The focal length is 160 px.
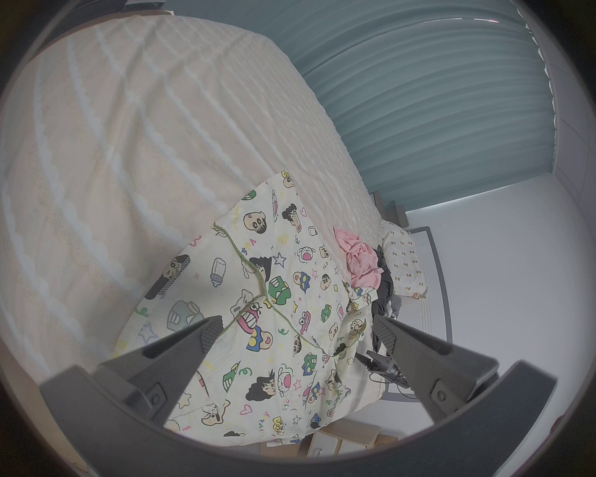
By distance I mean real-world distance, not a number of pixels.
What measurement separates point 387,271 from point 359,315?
464 mm

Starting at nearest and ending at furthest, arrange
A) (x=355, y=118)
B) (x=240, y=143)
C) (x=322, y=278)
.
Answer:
1. (x=240, y=143)
2. (x=322, y=278)
3. (x=355, y=118)

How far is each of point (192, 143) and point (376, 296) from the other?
2.331 ft

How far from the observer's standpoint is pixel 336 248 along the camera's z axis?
508mm

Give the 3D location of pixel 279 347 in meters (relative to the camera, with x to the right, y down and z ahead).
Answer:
(-0.030, 0.186, 0.241)

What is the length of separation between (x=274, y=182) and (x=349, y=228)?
1.394 ft

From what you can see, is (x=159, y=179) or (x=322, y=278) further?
(x=322, y=278)

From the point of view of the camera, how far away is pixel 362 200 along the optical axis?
97.3 centimetres

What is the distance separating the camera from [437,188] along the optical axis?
4.289ft

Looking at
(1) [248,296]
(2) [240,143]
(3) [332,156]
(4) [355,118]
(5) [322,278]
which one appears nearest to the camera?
(1) [248,296]

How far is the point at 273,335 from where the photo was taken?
239 millimetres

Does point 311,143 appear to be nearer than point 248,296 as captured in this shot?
No

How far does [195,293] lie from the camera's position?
165mm

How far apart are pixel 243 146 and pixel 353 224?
0.564m

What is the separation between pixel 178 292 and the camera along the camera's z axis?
15.0 cm

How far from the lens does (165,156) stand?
0.535ft

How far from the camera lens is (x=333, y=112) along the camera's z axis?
1.049m

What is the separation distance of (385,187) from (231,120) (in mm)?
1701

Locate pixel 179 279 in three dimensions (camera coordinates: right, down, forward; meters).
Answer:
(-0.134, 0.046, 0.154)

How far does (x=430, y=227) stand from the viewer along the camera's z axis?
1.331 meters

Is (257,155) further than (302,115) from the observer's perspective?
No

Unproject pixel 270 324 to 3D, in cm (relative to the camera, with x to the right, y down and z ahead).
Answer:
(-4.3, 13.9, 23.8)

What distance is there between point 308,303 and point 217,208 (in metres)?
0.257
